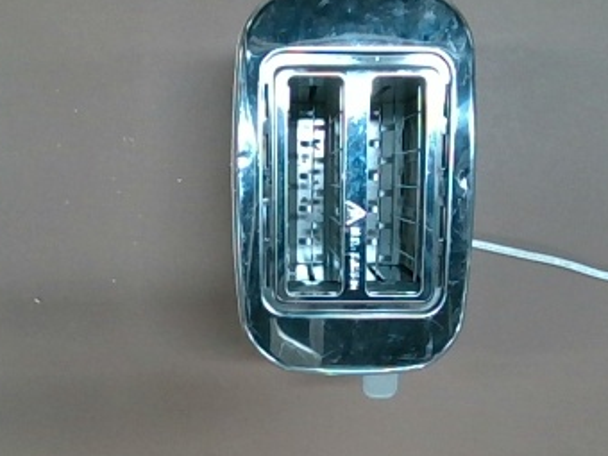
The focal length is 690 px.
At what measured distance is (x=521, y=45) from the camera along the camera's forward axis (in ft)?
2.045

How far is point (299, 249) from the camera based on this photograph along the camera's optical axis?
0.508m

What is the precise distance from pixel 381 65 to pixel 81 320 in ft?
1.208

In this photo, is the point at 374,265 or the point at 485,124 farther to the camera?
the point at 485,124

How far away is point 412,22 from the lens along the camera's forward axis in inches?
17.32

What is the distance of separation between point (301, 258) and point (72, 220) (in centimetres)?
24.2

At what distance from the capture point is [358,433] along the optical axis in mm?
642

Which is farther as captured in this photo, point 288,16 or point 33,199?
point 33,199

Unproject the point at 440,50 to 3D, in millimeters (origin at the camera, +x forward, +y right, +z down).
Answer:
(440, 84, -108)

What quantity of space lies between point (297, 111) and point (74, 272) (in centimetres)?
26.6

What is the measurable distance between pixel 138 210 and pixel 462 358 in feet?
1.074

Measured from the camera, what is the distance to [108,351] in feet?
2.079

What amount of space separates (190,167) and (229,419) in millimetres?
237

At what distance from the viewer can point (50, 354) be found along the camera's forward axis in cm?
63.3

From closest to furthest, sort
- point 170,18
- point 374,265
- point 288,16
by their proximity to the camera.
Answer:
point 288,16, point 374,265, point 170,18

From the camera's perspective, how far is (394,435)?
0.643 metres

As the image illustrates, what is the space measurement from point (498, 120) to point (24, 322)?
46.8cm

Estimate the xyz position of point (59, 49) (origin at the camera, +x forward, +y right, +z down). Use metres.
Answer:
(0.618, -0.214, -0.156)

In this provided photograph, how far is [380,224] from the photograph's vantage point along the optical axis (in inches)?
19.88

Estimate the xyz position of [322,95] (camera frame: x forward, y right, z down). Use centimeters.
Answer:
(49.4, 1.3, -9.1)

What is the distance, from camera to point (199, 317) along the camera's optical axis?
0.633 m

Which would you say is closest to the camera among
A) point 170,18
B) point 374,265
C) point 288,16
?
point 288,16
